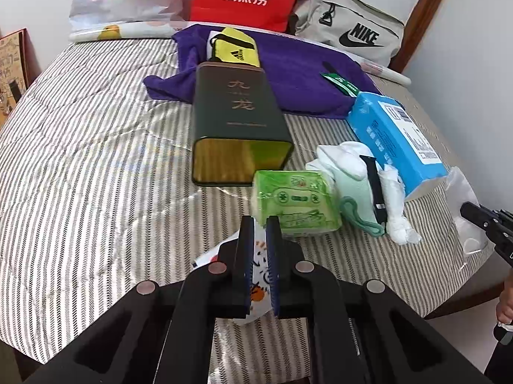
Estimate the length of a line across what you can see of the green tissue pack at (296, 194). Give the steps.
True size ≈ 5.6 cm
Edges: (296, 171), (296, 236)
Apparent size = 236 − 171 = 65 px
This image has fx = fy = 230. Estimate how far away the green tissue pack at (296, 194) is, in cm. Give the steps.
Distance = focal length × true size / apparent size = 230 × 5.6 / 65 = 19.8 cm
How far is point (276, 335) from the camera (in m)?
0.137
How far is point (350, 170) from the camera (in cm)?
22.0
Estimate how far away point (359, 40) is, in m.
0.481
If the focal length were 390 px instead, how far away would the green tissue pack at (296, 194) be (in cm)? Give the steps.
Distance = focal length × true size / apparent size = 390 × 5.6 / 65 = 33.6 cm
